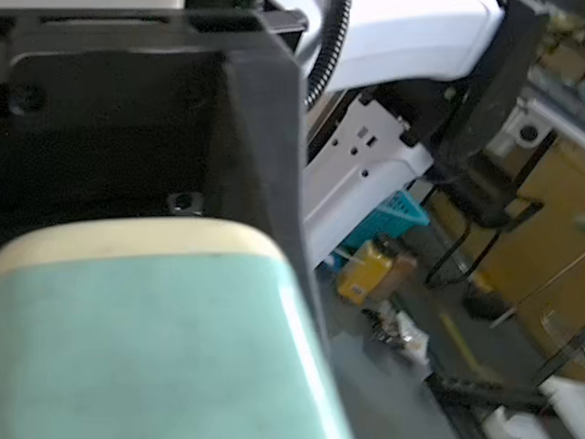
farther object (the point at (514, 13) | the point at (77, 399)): The point at (514, 13).
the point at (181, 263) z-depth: 86 millimetres.
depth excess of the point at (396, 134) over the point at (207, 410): 363 millimetres.
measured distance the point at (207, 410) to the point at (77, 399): 18 millimetres.
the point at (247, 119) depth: 134 millimetres.
